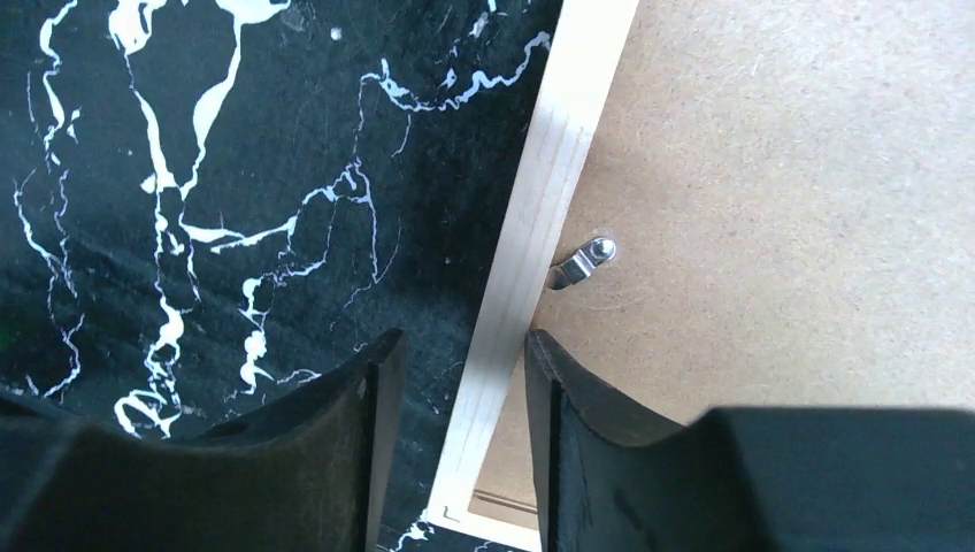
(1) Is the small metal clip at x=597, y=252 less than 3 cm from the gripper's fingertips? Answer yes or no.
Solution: no
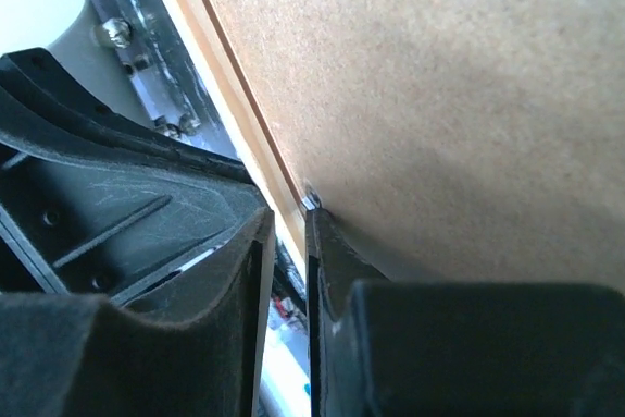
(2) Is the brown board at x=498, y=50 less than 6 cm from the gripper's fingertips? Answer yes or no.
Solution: no
